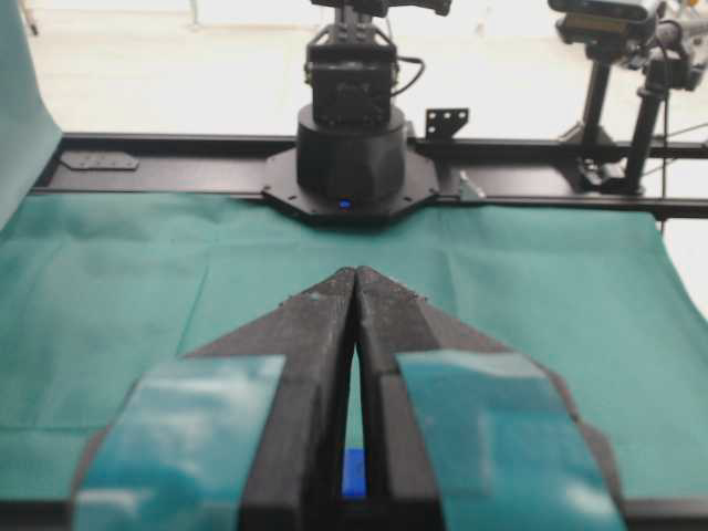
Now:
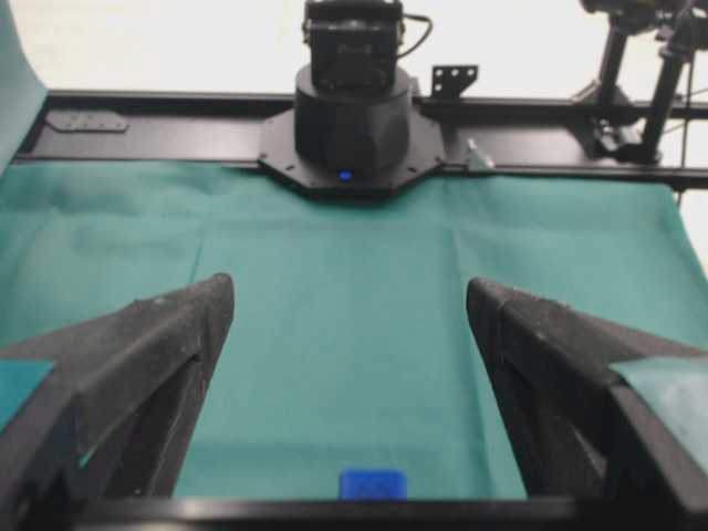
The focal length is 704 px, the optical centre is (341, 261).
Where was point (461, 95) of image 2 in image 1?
[454, 136]
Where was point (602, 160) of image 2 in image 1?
[587, 193]
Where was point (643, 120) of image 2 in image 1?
[625, 158]
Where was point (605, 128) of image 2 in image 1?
[590, 166]
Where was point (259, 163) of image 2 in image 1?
[263, 194]
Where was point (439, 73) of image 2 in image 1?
[432, 116]
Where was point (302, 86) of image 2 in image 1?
[304, 122]
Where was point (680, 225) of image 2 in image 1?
[663, 249]
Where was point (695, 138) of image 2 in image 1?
[675, 174]
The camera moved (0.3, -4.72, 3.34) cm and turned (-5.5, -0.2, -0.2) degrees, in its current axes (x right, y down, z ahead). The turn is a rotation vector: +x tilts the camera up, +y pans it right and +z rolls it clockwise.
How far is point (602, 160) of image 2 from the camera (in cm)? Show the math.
Same point in image 1: (587, 193)
Lens distortion: small
Corrected for the turn = (587, 193) rotated by (5.5, 0.2, 0.2) degrees = (594, 125)
Disparity in y = 125 - 160 = -35 px
Pixels from centre = 125 - 261 = -136 px
Depth = (focal length · move down - pixels from centre · move ahead) / disparity = (704 · (-4.72) - (-136) · 3.34) / (-35) = (-3322.88 - (-454.24)) / (-35) = -2868.64 / (-35) = 82.0 cm
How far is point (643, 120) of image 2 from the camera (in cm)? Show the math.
Same point in image 1: (625, 158)
Lens distortion: small
Corrected for the turn = (625, 158) rotated by (5.5, 0.2, 0.2) degrees = (634, 89)
Disparity in y = 89 - 120 = -31 px
Pixels from centre = 89 - 261 = -172 px
Depth = (focal length · move down - pixels from centre · move ahead) / disparity = (704 · (-4.72) - (-172) · 3.34) / (-31) = (-3322.88 - (-574.48)) / (-31) = -2748.4 / (-31) = 88.7 cm
